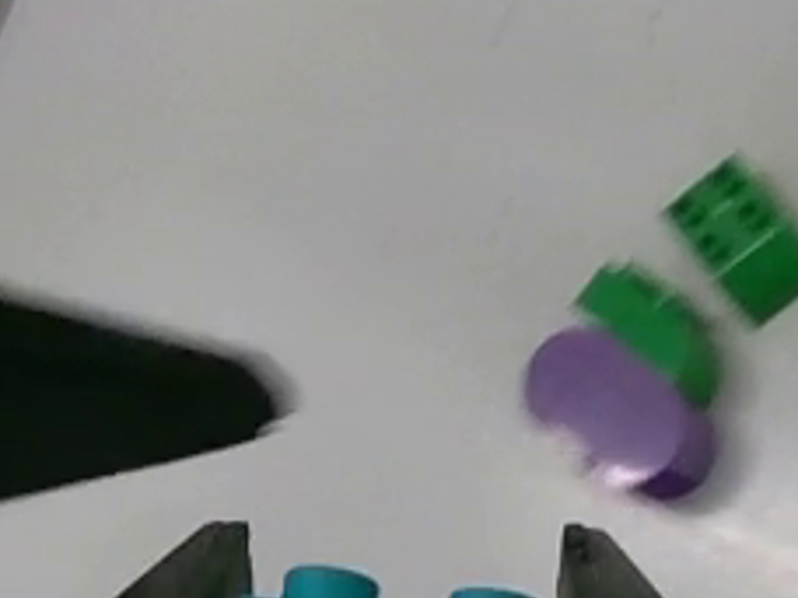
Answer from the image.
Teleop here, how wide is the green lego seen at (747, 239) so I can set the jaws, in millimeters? 30 mm.
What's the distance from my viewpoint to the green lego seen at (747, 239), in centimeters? 44.3 cm.
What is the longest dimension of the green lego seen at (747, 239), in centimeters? 4.8 cm.
